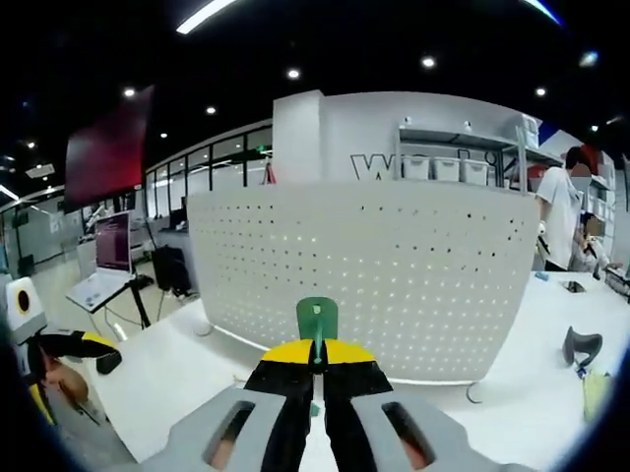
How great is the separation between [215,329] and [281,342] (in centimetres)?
23.0

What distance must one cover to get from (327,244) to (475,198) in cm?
23.5

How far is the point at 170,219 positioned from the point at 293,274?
2.84 m

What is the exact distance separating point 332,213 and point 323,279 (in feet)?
0.36

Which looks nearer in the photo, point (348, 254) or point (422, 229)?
point (422, 229)

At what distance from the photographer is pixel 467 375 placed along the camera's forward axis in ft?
0.90

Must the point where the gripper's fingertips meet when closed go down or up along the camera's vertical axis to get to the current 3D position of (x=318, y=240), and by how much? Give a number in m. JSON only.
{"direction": "up", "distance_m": 0.059}

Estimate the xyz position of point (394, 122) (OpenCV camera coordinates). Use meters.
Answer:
(0.984, -1.569, 2.246)

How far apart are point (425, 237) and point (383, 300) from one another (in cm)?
11.8

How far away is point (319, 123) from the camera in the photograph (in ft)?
7.71

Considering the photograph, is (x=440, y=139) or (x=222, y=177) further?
(x=222, y=177)

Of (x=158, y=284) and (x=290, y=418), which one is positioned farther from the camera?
(x=158, y=284)

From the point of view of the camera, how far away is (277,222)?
13.64 inches

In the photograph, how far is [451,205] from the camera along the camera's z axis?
239 millimetres

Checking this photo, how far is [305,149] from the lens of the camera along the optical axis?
2.47 meters

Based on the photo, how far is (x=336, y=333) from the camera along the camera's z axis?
0.405 feet

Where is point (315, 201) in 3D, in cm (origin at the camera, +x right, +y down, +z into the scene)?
(-0.4, -6.4, 31.2)

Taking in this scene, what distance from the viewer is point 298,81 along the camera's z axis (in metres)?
2.39

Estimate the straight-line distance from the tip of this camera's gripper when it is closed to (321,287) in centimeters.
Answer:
21.7

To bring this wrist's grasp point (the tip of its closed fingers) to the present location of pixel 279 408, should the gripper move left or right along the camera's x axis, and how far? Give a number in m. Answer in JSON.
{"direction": "left", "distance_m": 0.024}

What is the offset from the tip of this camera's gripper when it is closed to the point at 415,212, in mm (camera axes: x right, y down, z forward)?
(122, -97, 133)

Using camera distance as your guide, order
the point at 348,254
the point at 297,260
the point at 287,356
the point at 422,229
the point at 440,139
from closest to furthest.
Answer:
the point at 287,356, the point at 422,229, the point at 348,254, the point at 297,260, the point at 440,139

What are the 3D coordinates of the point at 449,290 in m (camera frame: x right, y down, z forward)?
(0.198, 0.072, 0.264)

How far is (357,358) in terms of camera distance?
0.271 ft

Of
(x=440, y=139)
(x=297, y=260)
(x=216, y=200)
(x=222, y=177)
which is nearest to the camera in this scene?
(x=297, y=260)

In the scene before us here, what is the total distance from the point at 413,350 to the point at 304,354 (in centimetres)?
31.5

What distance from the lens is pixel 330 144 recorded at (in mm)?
2602
